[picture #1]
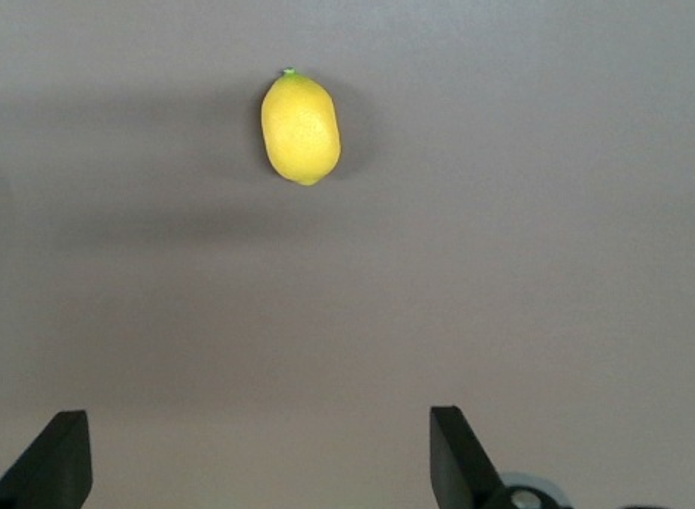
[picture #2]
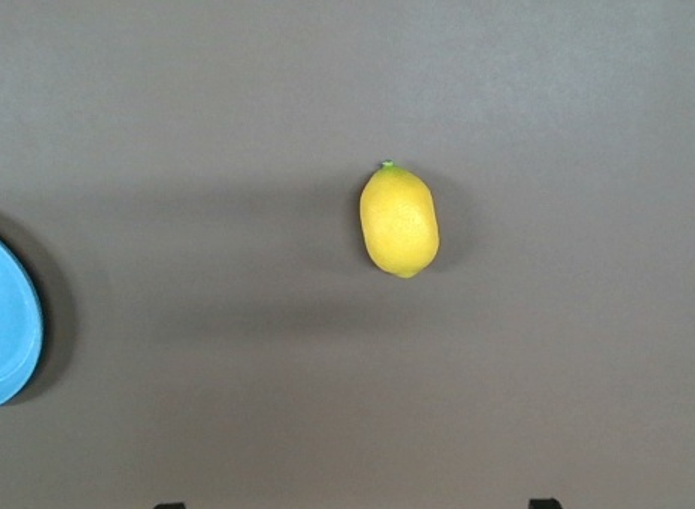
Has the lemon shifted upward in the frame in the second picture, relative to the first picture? No
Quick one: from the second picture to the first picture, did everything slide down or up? Up
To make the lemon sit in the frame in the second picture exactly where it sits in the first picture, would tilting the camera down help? Yes
